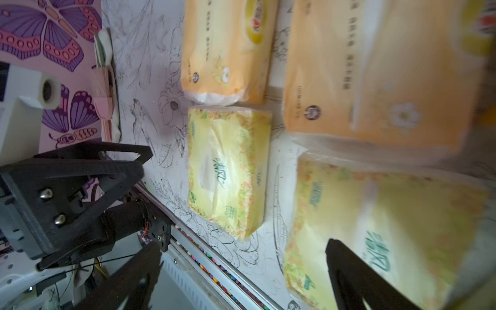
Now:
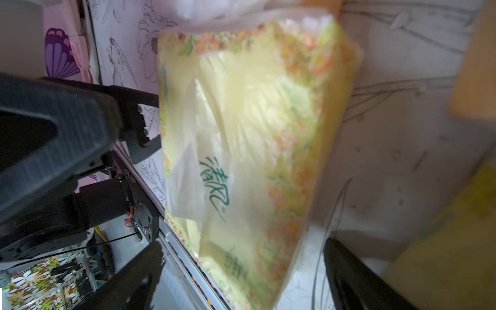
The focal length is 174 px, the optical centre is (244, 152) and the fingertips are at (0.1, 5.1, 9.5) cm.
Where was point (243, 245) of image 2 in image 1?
[233, 197]
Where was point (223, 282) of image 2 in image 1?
[225, 223]
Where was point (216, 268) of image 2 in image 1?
[221, 217]
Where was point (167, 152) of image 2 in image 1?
[191, 163]
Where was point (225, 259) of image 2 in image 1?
[225, 210]
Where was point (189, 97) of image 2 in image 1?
[207, 135]
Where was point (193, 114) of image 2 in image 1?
[209, 141]
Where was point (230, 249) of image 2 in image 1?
[227, 203]
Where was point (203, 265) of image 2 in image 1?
[214, 220]
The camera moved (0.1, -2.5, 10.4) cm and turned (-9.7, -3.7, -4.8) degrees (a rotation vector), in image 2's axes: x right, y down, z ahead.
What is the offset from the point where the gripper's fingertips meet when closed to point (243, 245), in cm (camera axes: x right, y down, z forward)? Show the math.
In image 1: (233, 197)
Lens distortion: small
With the camera's turn undone = (233, 197) rotated by (9.7, 3.7, 4.8) degrees = (242, 166)
Shift in y = 166 − 245 = -79 px
Pixels from centre = 166 − 152 = 14 px
Depth = (focal length × move down − pixels from centre × move ahead) / shift = (174 × (-2.5) − 14 × 10.4) / (-79) = (-435 − 145.6) / (-79) = -580.6 / (-79) = 7.3 cm
Right of the camera ≈ 0.0 cm
Down from the camera ≈ 3.7 cm
From the fingertips = (right, down, depth) − fingertips = (0.0, 3.7, 7.3) − (0.1, 5.1, 9.5) = (-0.1, -1.4, -2.2) cm
Would closing now pinch that exact spot? no
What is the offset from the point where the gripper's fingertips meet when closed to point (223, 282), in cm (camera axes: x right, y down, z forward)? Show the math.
In image 1: (225, 223)
Lens distortion: small
With the camera's turn undone = (225, 223) rotated by (9.7, 3.7, 4.8) degrees = (233, 189)
Shift in y = 189 − 282 = -93 px
Pixels from centre = 189 − 152 = 37 px
Depth = (focal length × move down − pixels from centre × move ahead) / shift = (174 × (-2.5) − 37 × 10.4) / (-93) = (-435 − 384.8) / (-93) = -819.8 / (-93) = 8.8 cm
Right of the camera ≈ -1.0 cm
Down from the camera ≈ 6.1 cm
From the fingertips = (right, down, depth) − fingertips = (-1.0, 6.1, 8.8) − (0.1, 5.1, 9.5) = (-1.1, 1.0, -0.7) cm
Would closing now pinch that exact spot? yes
